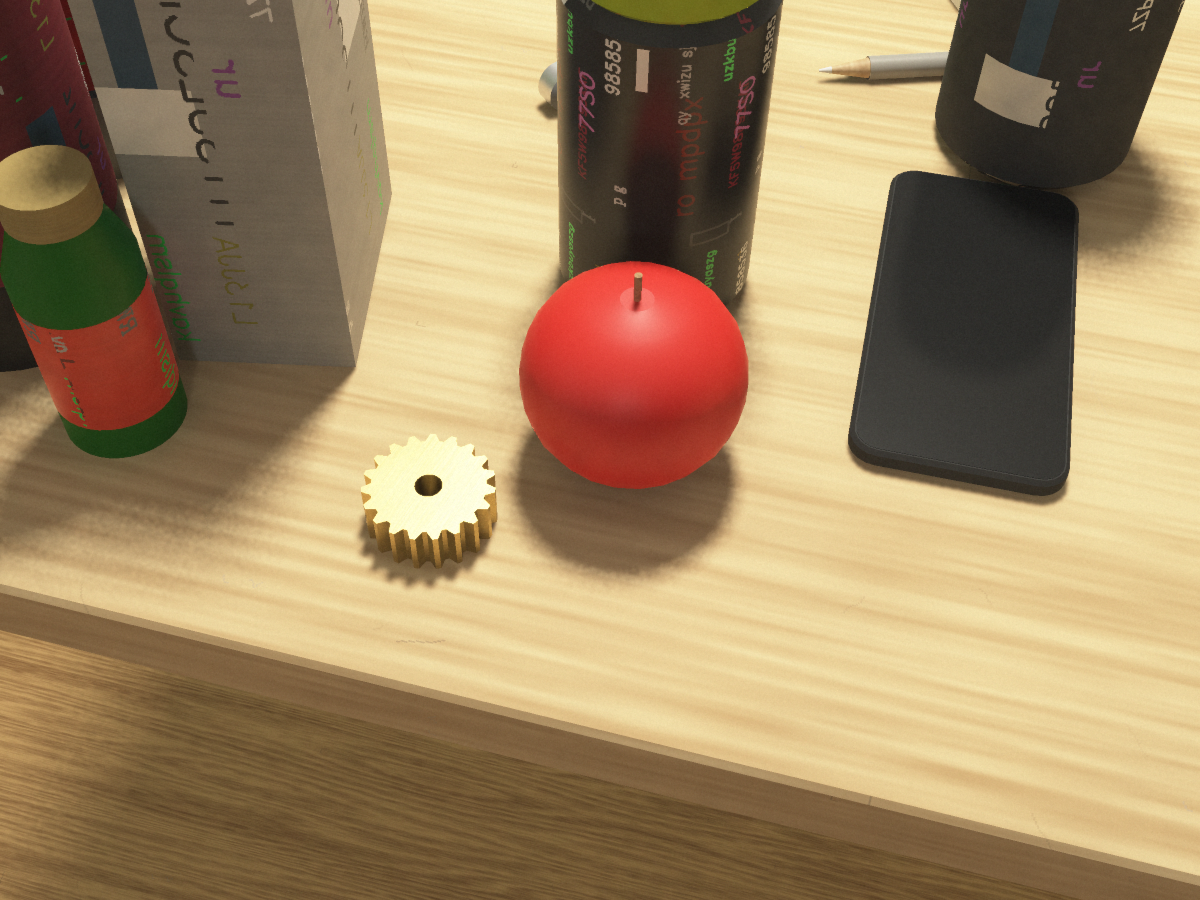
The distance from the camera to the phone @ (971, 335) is 52.0 cm.
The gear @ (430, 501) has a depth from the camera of 45.8 cm.
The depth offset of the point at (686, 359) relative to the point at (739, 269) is -8.9 cm.
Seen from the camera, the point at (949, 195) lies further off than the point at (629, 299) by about 12.7 cm.
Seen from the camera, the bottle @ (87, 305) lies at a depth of 43.5 cm.
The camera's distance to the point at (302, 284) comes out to 48.5 cm.
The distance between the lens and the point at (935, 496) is 48.3 cm.
